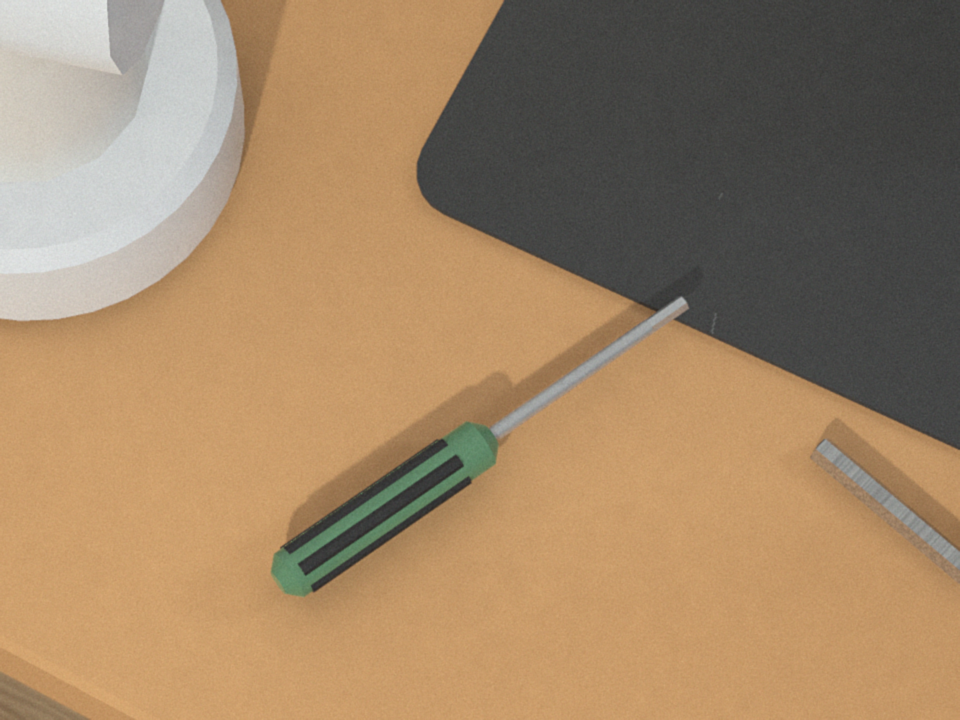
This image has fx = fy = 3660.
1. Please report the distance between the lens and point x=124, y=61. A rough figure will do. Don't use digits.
seventy-two centimetres
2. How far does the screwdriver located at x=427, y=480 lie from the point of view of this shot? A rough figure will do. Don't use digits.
eighty centimetres
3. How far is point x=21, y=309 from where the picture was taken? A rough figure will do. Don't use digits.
eighty-one centimetres
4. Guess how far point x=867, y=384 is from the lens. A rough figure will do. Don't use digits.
eighty-two centimetres
